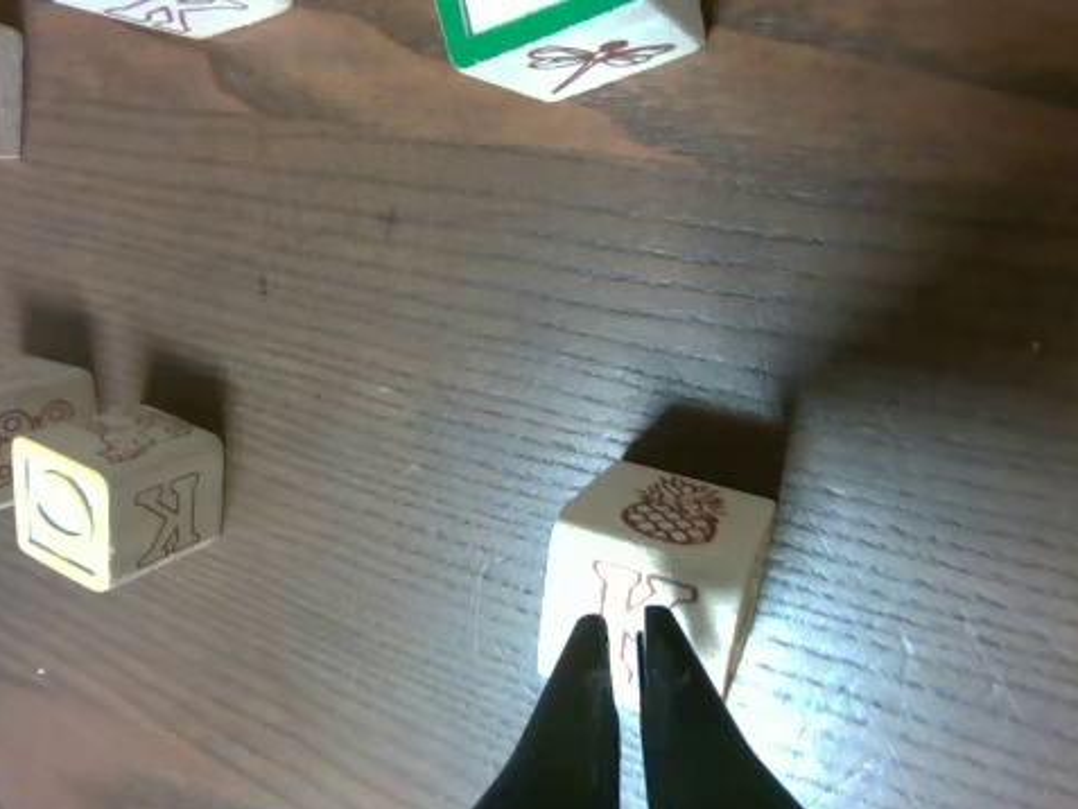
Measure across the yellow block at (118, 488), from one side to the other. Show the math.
Real size: about 3.9 cm
Opposite edges: (99, 416), (142, 575)
Size in pixels = sqrt((142 - 99)^2 + (575 - 416)^2) = 165 px
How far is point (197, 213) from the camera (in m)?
0.17
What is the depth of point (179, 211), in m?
0.17
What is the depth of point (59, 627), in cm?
22.3
